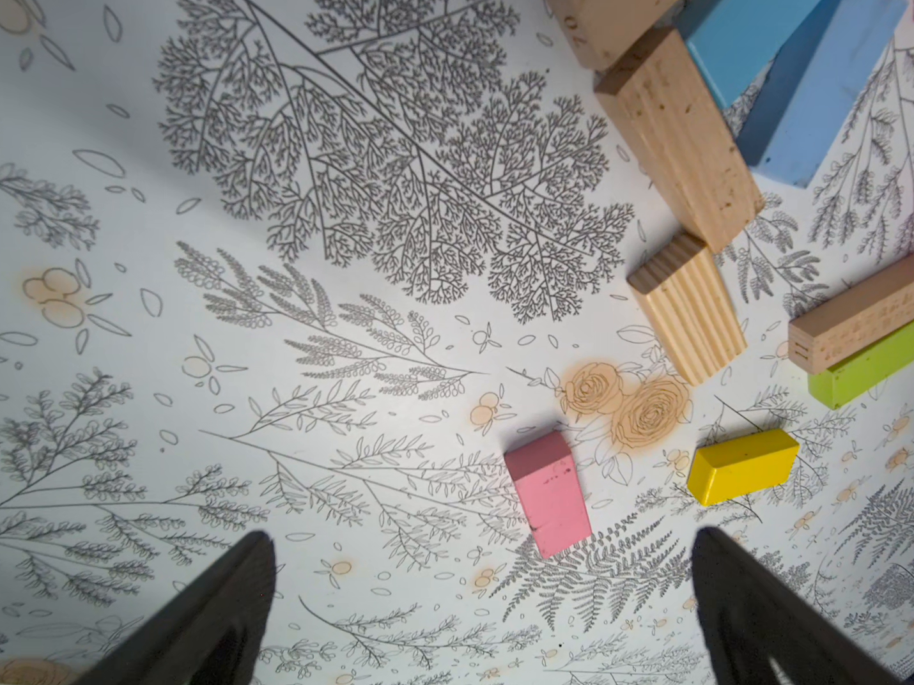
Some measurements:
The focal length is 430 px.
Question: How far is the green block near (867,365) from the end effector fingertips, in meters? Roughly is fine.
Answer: About 0.24 meters.

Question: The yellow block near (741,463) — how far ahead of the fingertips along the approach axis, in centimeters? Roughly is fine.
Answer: That'd be 11 centimeters.

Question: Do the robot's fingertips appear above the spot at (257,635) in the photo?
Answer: Yes.

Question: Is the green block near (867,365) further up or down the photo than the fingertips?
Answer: The green block near (867,365) is further up in the photo.

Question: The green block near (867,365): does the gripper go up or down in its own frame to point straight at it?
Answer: In the gripper frame, pointing straight at the green block near (867,365) requires the gripper to move down.

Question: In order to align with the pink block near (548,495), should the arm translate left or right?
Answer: I'm going with right.

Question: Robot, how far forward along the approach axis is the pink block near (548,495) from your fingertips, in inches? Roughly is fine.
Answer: The pink block near (548,495) is 3 inches ahead.

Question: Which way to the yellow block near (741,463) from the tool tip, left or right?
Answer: Right!

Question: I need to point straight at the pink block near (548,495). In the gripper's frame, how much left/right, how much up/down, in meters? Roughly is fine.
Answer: To center the pink block near (548,495) on the tool axis, the gripper moves 0.03 meters right and 0.07 meters down.

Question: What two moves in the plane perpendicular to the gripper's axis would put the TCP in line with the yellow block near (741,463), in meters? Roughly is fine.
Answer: Move the gripper 0.14 meters right and 0.09 meters down.

